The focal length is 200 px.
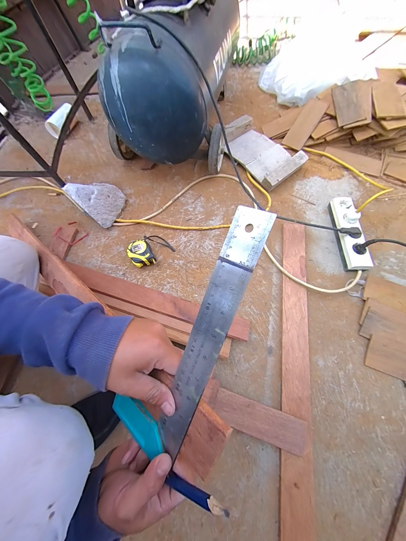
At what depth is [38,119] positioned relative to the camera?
2.834 ft

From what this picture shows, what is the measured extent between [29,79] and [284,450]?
4.706 feet

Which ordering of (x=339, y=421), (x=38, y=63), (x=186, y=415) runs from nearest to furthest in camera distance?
(x=186, y=415) → (x=339, y=421) → (x=38, y=63)

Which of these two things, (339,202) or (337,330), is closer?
(337,330)

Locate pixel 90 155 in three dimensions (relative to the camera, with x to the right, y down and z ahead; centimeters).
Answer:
(-45.2, -46.0, 79.2)

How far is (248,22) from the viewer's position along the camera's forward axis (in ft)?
4.020

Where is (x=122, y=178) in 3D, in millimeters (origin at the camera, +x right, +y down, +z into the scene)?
(-301, -342, 738)

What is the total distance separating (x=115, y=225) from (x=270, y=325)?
576 millimetres

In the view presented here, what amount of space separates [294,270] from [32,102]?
1.240m

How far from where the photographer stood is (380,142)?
30.04 inches

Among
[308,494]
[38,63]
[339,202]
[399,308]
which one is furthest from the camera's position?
[38,63]

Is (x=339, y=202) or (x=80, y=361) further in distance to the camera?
(x=339, y=202)

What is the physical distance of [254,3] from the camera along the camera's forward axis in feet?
4.543

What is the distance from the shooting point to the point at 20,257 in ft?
1.344

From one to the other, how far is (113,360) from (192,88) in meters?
0.610

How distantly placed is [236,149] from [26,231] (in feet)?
2.398

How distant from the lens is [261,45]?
99.5cm

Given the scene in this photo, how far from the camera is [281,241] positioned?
24.67 inches

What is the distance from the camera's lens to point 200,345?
19.9 cm

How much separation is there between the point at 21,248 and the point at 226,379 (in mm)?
547

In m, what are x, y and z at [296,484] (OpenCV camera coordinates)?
(0.191, 0.436, 0.402)

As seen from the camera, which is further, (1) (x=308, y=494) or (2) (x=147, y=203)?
(2) (x=147, y=203)

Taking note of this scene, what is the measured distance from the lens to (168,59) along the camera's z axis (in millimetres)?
431
